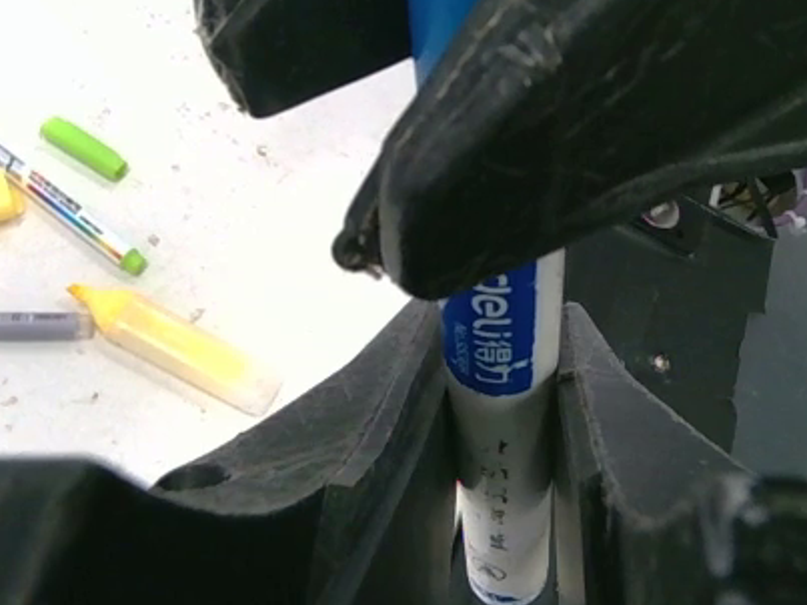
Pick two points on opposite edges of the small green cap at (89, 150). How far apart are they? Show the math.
Physical size ≈ 4.6 cm
Edge pixels: (44, 122), (125, 174)
Apparent size = √((125 − 44)² + (174 − 122)²) = 96 px
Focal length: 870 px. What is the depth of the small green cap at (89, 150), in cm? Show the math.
Distance = focal length × physical size / apparent size = 870 × 4.6 / 96 = 41.7 cm
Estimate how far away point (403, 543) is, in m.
0.08
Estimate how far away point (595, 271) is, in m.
0.52
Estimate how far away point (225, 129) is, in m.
0.47
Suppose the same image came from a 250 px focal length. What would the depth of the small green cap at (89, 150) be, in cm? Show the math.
Distance = focal length × physical size / apparent size = 250 × 4.6 / 96 = 12.0 cm
